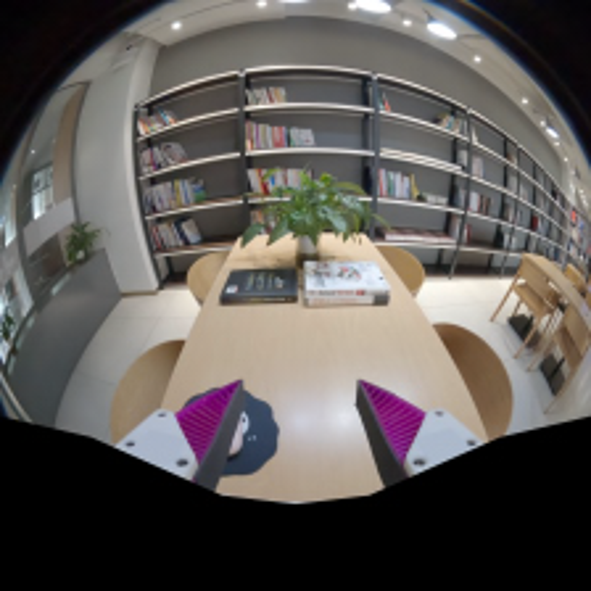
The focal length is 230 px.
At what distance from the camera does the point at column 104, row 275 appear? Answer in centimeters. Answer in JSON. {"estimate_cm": 188.1}
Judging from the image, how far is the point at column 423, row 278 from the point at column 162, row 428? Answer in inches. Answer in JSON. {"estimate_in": 39.3}
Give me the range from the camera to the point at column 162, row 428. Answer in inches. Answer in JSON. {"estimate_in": 3.2}
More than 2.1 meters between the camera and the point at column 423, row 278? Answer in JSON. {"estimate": false}
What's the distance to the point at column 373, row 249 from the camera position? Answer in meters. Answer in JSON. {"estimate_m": 1.068}
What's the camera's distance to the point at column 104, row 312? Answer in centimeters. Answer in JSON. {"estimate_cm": 187.9}
